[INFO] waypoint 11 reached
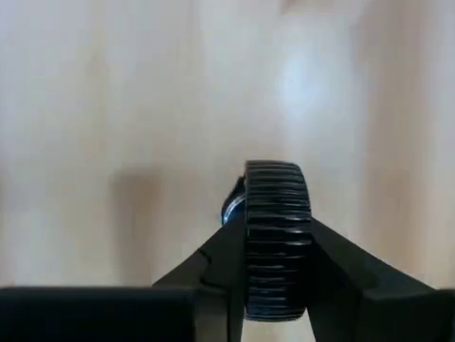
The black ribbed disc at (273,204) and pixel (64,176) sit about 11 centimeters from each other.
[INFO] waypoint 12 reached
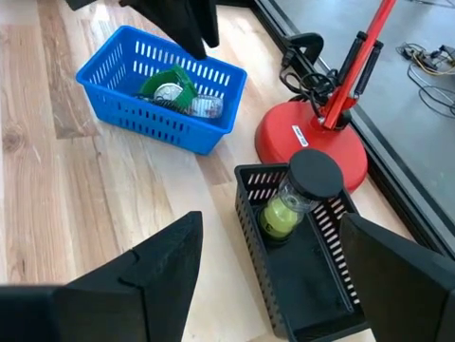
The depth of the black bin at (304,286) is 29 centimeters.
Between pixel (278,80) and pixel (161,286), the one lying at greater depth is pixel (278,80).
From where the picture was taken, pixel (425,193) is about 182 centimeters away.
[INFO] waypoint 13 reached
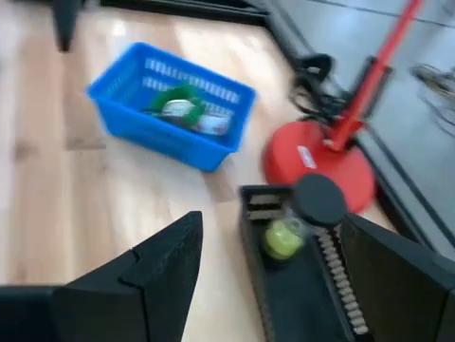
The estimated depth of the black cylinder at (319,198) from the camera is 23 centimeters.
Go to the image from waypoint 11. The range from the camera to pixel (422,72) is 16 centimeters.
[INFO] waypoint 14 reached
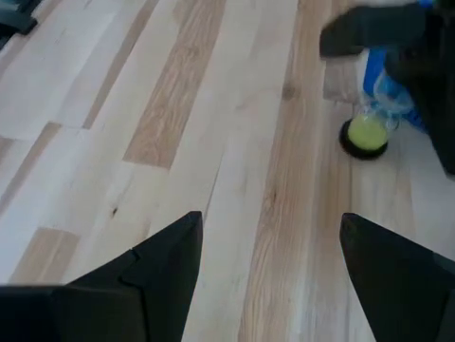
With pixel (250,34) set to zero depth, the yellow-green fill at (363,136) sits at -9 centimeters.
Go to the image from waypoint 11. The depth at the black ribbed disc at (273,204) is 9 centimeters.
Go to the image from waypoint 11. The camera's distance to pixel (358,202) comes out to 16 centimeters.
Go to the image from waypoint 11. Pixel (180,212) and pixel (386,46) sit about 14 centimeters from each other.
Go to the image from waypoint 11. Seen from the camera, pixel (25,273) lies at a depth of 16 centimeters.
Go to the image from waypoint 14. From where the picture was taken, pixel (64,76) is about 34 centimeters away.
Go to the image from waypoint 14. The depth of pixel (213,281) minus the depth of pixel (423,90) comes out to 5 centimeters.
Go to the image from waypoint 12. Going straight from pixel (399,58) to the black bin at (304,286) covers 334 centimeters.
